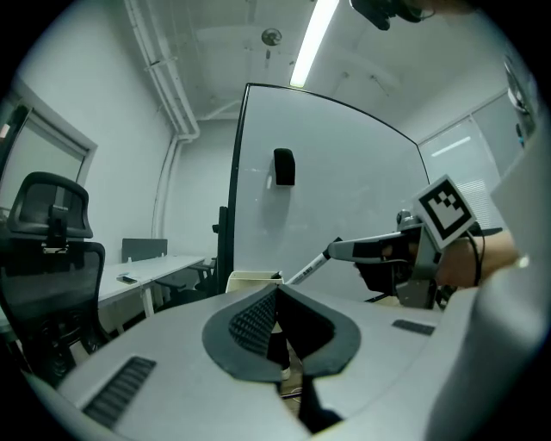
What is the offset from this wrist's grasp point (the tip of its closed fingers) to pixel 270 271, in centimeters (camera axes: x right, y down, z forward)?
(-1.9, 8.3, 22.0)

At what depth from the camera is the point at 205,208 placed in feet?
6.115

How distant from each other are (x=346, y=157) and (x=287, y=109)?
286 mm

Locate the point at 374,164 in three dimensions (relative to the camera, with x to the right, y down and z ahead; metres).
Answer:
(0.414, -0.232, 0.441)

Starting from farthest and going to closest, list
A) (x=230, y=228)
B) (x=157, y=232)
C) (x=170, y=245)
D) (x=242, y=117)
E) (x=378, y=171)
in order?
(x=170, y=245)
(x=157, y=232)
(x=378, y=171)
(x=242, y=117)
(x=230, y=228)

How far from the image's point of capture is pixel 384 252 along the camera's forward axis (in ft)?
0.411

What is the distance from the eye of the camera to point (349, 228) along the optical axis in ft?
1.251

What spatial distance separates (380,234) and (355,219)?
13.4 cm

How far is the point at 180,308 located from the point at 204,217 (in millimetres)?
2073

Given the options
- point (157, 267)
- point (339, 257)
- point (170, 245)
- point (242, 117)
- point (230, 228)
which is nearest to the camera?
point (339, 257)

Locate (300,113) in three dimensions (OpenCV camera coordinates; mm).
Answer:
(101, -415, 414)

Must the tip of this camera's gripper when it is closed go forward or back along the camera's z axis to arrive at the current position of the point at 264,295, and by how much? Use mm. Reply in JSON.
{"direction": "back", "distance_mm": 25}

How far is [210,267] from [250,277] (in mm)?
1347

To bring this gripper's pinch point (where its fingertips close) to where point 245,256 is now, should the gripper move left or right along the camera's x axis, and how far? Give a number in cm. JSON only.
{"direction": "left", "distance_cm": 8.3}

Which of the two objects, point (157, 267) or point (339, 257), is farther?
point (157, 267)

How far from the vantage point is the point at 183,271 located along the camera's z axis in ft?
4.112

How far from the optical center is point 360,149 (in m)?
0.438

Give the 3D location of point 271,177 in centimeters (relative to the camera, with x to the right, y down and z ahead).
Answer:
(-0.9, -12.1, 36.0)

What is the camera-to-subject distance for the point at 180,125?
5.008 ft

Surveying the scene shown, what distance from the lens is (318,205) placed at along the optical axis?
37.2cm

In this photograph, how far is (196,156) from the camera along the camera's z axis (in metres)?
1.916

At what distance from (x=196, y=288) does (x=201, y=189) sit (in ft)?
4.706

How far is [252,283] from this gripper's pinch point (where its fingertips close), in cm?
19.2

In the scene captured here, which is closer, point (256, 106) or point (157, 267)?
point (256, 106)

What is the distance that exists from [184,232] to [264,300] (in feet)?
7.213

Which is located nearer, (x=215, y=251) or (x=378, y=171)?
(x=378, y=171)

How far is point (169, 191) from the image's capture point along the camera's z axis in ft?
5.716
